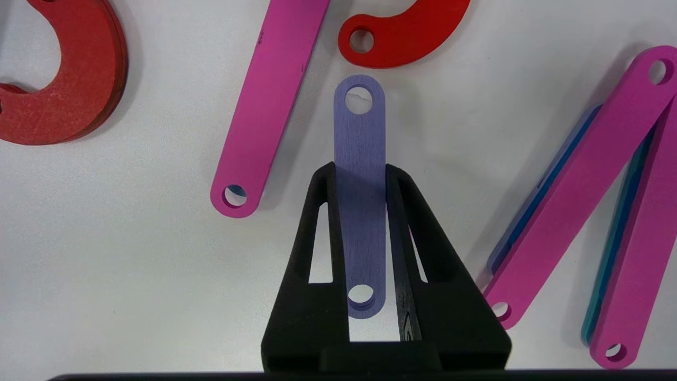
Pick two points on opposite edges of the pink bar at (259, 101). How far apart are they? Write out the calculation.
Physical size: about 2.0 cm
Edges: (239, 94), (290, 112)
Size in pixels = sqrt((290 - 239)^2 + (112 - 94)^2) = 54 px
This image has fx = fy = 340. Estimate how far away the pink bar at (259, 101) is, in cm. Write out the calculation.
Distance from the camera = focal length * physical size / size in pixels = 340 * 2.0 / 54 = 12.6 cm
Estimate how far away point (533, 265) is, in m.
0.145
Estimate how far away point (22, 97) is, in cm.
12.9
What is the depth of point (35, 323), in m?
0.155
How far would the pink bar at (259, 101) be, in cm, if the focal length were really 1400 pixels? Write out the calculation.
Distance from the camera = focal length * physical size / size in pixels = 1400 * 2.0 / 54 = 51.9 cm
